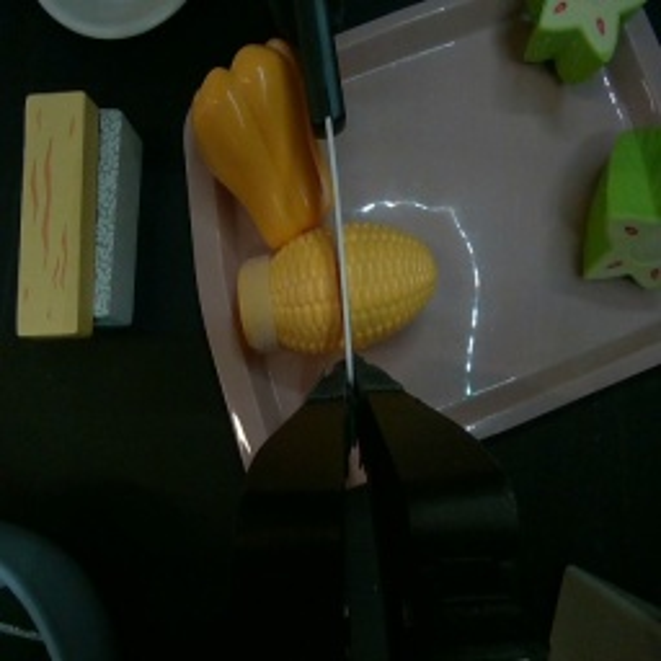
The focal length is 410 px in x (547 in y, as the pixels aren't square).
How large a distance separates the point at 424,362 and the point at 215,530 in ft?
0.337

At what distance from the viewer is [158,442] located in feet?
0.567

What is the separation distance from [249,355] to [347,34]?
4.65 inches

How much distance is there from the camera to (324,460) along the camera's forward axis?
84 millimetres

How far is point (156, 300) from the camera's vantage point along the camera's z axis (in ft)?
0.592

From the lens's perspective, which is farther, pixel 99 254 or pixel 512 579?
pixel 99 254

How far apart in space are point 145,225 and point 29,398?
2.98 inches

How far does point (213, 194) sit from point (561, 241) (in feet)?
0.507

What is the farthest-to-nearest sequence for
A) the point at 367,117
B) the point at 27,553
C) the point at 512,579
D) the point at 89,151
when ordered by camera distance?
the point at 367,117 → the point at 89,151 → the point at 27,553 → the point at 512,579

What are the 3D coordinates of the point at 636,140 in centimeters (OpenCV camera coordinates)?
(12.4, -5.8, 16.3)

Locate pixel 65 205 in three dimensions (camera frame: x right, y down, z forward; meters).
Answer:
(-0.100, -0.036, 0.153)

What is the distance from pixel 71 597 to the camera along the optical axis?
13.3cm

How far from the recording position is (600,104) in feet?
0.621

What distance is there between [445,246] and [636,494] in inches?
4.37

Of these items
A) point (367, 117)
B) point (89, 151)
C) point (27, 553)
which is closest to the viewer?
point (27, 553)

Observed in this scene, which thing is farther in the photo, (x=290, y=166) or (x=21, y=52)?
(x=21, y=52)

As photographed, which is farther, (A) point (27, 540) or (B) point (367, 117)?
(B) point (367, 117)

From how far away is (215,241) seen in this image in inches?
6.69

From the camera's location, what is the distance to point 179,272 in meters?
0.182

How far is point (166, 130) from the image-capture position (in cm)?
19.1

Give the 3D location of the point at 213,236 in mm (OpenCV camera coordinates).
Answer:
(-49, -30, 170)

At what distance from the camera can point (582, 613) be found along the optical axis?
0.152m

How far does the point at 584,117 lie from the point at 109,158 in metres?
0.212
